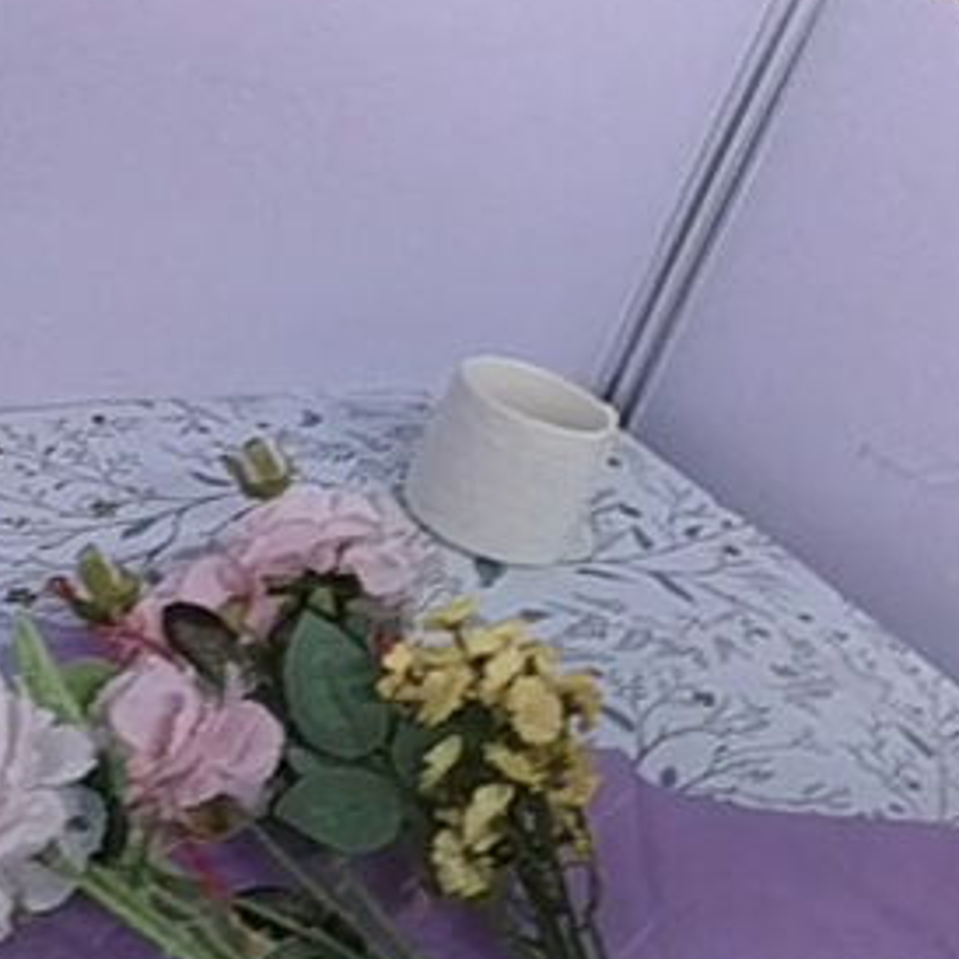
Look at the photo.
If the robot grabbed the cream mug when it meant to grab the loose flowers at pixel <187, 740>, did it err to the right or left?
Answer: Right
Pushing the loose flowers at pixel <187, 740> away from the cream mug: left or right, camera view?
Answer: Left
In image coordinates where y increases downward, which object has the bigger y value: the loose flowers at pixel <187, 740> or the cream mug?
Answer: The loose flowers
